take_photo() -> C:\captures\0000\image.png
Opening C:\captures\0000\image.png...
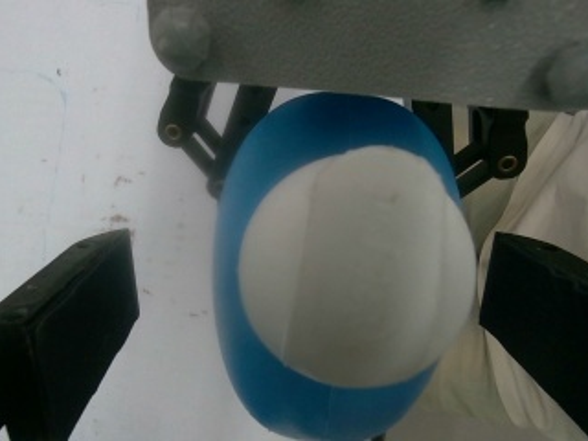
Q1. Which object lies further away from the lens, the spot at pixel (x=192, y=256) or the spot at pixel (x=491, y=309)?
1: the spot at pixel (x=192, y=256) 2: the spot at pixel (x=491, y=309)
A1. 1

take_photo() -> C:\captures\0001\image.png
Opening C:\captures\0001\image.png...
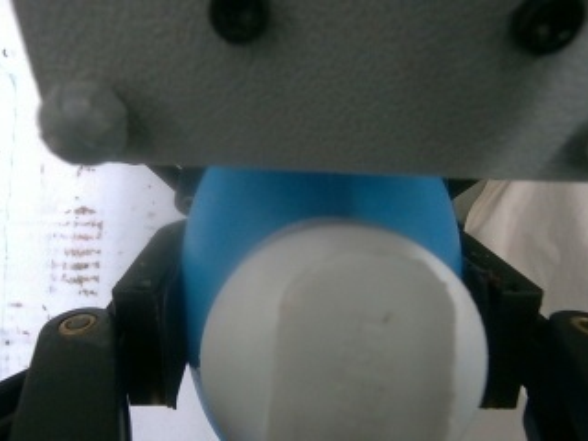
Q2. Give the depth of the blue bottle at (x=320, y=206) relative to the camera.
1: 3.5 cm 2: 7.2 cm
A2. 2

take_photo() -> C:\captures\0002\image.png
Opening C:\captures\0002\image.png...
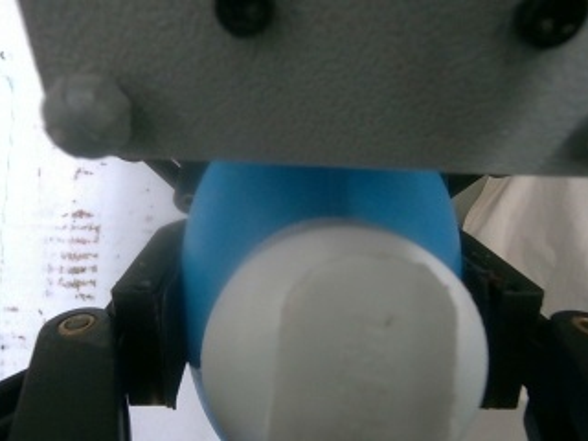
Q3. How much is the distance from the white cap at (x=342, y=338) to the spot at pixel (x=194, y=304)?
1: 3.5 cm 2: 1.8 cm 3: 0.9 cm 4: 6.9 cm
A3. 1

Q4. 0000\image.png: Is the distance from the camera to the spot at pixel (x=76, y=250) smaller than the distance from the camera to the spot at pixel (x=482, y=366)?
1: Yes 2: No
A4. 1

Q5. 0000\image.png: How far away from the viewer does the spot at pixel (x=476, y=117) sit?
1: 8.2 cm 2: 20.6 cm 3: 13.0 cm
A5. 3

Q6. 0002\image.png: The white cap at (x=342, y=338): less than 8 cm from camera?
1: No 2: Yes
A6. 2

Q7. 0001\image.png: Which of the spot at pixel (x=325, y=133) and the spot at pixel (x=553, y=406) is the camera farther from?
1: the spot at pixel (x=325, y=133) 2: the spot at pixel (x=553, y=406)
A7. 2

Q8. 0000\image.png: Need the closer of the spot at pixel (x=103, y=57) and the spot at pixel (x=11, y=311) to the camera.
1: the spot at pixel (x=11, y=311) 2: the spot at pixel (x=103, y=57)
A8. 1

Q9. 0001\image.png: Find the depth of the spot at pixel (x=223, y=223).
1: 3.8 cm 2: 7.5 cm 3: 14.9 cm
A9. 2

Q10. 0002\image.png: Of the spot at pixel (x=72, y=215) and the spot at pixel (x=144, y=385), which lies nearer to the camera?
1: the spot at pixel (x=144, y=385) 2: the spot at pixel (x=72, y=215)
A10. 1

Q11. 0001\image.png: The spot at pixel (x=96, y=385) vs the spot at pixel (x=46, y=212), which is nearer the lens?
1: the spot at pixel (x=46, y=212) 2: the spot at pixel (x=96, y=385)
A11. 2

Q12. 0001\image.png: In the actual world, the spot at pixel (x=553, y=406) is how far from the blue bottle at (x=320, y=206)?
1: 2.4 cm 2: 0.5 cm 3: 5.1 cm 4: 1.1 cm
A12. 3

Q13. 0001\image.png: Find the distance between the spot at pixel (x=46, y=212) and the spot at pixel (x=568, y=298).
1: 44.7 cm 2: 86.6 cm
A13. 1

